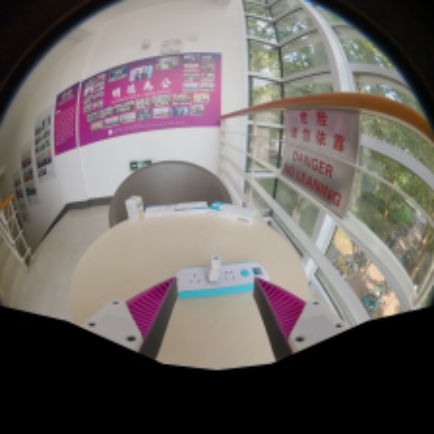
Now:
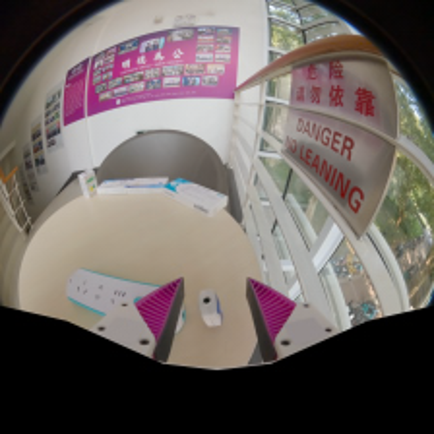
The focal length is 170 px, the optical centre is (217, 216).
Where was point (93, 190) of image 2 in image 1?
[142, 215]
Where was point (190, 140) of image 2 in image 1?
[195, 169]
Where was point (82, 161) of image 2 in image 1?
[76, 192]
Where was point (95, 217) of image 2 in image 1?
[159, 235]
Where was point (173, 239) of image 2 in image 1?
[234, 240]
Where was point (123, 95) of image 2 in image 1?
[114, 126]
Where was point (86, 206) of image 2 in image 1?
[140, 227]
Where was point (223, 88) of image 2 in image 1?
[209, 116]
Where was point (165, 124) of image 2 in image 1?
[157, 154]
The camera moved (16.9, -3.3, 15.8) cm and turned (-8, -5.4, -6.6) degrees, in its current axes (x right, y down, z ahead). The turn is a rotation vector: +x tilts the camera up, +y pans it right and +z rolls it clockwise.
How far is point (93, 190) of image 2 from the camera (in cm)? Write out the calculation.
In image 1: (142, 215)
Lens distortion: too large to triangulate
Depth by eye ≈ 40.8 cm
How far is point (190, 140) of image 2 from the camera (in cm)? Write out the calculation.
In image 1: (195, 169)
Lens distortion: too large to triangulate
Depth by eye ≈ 97.9 cm
